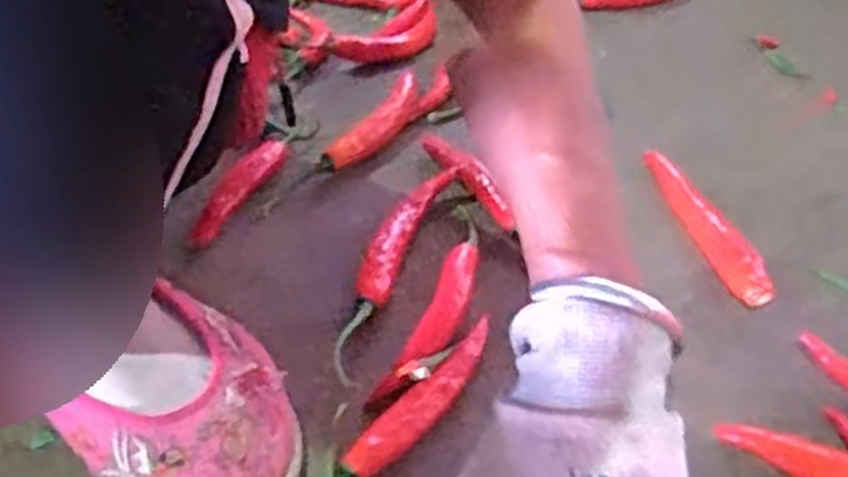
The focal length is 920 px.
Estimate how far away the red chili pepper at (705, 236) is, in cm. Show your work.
Edges: (652, 150), (768, 303)
Actual size ≈ 11.4 cm
Apparent size = sqrt((768 - 652)^2 + (303 - 150)^2) = 192 px
Depth = focal length * actual size / apparent size = 920 * 11.4 / 192 = 54.6 cm
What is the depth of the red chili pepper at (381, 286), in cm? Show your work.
Edges: (452, 168), (342, 385)
Actual size ≈ 14.1 cm
Apparent size = sqrt((452 - 342)^2 + (385 - 168)^2) = 243 px
Depth = focal length * actual size / apparent size = 920 * 14.1 / 243 = 53.4 cm
